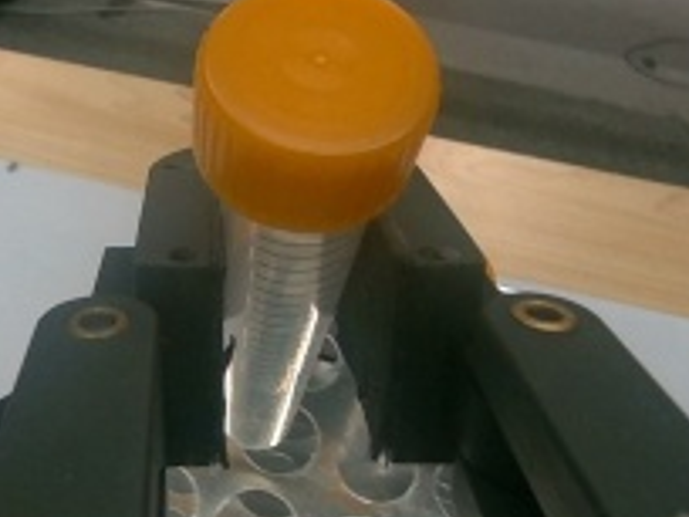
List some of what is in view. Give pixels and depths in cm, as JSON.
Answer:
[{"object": "orange-capped tube", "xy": [298, 231], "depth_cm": 7.4}]

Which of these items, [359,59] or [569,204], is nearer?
[359,59]

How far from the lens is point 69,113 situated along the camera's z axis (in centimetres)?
37.4

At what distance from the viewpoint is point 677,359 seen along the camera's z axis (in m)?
0.31

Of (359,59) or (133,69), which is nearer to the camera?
(359,59)

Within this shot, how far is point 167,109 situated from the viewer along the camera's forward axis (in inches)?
15.24

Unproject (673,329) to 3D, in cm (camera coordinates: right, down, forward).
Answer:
(12.9, 2.7, 31.9)

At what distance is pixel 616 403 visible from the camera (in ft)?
0.22

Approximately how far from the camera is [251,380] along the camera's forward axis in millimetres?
111

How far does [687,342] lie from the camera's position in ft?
1.04

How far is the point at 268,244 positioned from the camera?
0.08 meters

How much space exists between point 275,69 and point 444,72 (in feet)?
5.17

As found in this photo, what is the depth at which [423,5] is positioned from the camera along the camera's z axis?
1.74m

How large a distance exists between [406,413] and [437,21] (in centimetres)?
171.9

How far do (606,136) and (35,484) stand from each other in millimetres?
1576

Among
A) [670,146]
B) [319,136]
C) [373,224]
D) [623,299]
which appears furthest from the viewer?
[670,146]

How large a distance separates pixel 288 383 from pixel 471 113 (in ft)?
4.74

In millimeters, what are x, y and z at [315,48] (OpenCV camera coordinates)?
(-3, -18, 62)
